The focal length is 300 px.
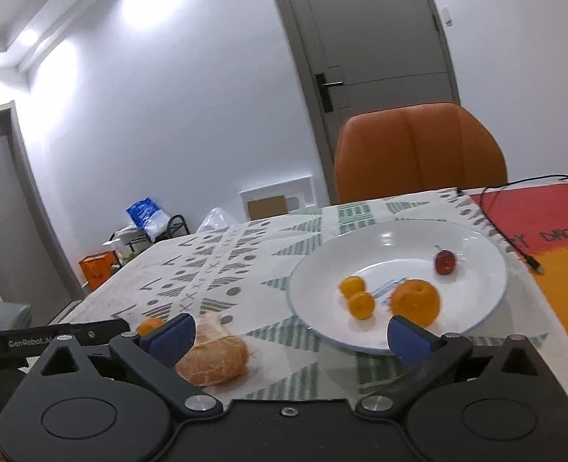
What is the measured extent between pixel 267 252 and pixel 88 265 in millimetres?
2445

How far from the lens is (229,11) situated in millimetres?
1439

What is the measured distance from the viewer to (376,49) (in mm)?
1395

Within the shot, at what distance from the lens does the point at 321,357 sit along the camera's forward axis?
0.23m

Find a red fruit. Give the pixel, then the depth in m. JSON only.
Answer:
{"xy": [445, 261], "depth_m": 0.270}

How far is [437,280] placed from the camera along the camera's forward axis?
27.0cm

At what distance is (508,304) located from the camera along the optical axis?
0.680 feet

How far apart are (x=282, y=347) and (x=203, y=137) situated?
1757 millimetres

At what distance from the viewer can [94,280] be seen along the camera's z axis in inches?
89.28

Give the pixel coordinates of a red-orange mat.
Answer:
(556, 236)

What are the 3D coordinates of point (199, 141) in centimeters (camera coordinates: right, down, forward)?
(-53.2, -56.8, 180.1)

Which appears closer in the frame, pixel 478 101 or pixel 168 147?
pixel 478 101

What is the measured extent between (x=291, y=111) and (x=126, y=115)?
3.836 feet

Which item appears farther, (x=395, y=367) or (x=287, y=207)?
(x=287, y=207)

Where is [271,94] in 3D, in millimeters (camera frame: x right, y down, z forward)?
(-73, -786, 1615)

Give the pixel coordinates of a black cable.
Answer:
(532,262)

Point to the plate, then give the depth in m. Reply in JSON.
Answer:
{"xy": [479, 240], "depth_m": 0.258}

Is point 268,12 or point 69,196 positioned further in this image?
point 69,196

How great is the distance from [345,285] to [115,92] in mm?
2191

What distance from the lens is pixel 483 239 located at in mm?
253

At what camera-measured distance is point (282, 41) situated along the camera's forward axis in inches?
58.05

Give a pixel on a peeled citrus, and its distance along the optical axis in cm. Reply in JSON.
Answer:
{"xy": [217, 359], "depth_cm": 23.0}
